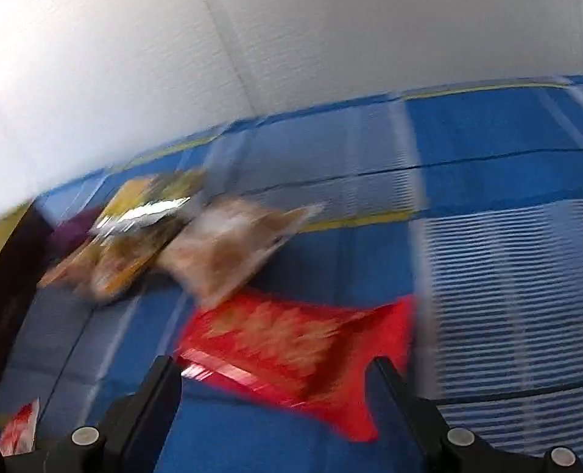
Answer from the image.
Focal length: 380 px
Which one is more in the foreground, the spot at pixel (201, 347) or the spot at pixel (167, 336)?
The spot at pixel (201, 347).

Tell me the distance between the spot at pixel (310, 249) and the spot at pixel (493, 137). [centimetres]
15.6 cm.

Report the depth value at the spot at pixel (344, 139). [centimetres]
28.7 cm.

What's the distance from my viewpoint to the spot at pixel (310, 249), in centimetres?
20.8 cm.

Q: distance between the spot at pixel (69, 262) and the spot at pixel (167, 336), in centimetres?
10.9 cm.

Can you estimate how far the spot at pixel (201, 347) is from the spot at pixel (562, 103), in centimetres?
31.9 cm.

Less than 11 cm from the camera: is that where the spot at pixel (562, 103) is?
Nope.

